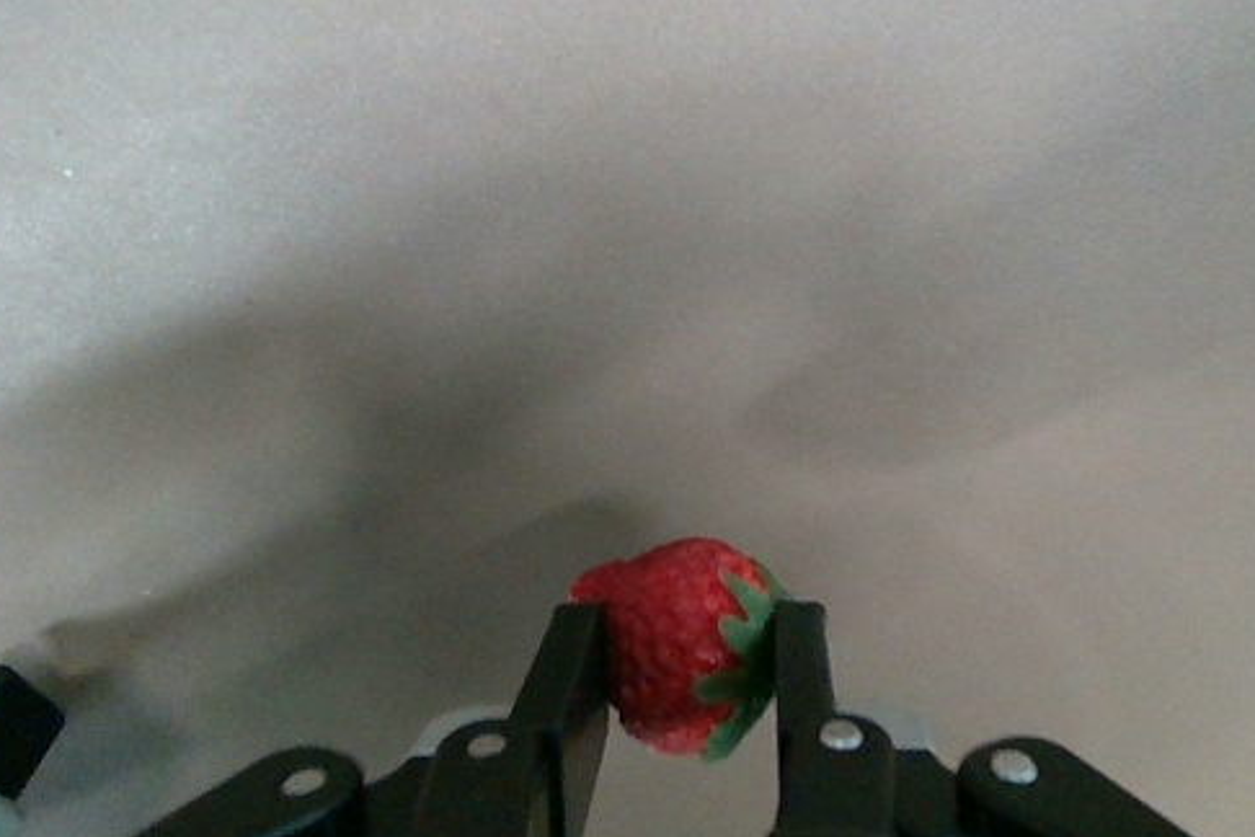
> How far should the jaws open to grab the small red strawberry at <688, 605>? I need it in cm. Leave out the unit.
2.5
> From this vantage point, how far off is the small red strawberry at <688, 605>? I need it in cm. Leave out the unit.
14.8
